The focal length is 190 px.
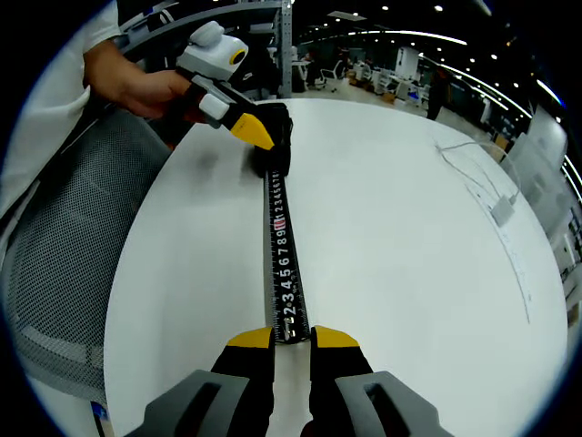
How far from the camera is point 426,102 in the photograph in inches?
107.35

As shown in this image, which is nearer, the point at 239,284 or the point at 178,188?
the point at 239,284

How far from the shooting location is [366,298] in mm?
149

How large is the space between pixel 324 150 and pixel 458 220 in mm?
238

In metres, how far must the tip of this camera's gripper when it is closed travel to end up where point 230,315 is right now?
0.056

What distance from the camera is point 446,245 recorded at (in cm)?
18.2

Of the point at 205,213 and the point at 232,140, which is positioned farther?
the point at 232,140

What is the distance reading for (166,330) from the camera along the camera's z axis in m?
0.123

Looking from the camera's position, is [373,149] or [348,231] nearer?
[348,231]

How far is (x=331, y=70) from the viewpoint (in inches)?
105.76

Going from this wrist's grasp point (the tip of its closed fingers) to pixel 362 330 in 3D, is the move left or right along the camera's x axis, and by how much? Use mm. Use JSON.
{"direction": "right", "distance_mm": 51}

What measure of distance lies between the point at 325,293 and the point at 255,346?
86 millimetres

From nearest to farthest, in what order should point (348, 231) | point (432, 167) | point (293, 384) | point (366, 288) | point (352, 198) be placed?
point (293, 384)
point (366, 288)
point (348, 231)
point (352, 198)
point (432, 167)

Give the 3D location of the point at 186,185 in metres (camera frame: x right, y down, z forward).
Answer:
(-0.147, -0.063, 0.232)

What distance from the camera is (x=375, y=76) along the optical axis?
2654 millimetres

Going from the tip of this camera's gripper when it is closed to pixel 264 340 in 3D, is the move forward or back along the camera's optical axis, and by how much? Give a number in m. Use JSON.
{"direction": "back", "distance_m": 0.041}

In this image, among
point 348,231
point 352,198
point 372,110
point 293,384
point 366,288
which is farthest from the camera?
point 372,110

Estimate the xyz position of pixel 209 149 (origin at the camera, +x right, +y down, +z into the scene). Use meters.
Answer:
(-0.144, -0.140, 0.289)

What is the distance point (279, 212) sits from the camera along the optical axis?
0.189 metres

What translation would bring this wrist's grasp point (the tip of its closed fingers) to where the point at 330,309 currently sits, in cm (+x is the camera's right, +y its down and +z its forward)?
(2.6, 0.1, 1.8)

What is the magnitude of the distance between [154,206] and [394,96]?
162.61 inches

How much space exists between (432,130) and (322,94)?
3070mm

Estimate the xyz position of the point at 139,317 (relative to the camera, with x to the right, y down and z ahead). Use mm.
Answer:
(-144, 81, 124)

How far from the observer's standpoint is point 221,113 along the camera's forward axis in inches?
6.78

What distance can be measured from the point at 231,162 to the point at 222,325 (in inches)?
8.66

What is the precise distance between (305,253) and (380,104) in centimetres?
368.1

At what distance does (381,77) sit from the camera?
258.3 cm
